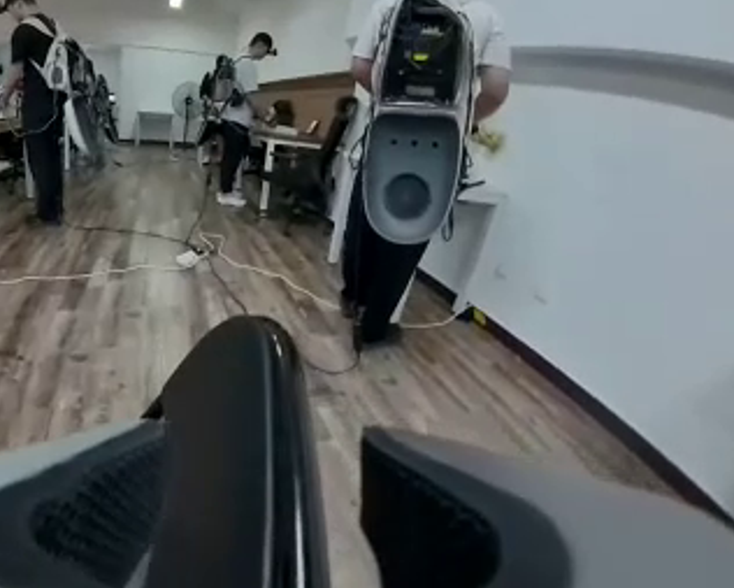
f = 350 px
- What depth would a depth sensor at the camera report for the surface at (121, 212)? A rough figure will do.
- 2.4 metres
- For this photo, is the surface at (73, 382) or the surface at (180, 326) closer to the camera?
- the surface at (73, 382)
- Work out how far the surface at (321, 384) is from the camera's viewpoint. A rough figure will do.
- 1.4 metres
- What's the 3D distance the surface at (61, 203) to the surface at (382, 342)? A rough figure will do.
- 2.5 metres
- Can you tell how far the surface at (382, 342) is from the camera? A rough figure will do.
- 1.8 metres
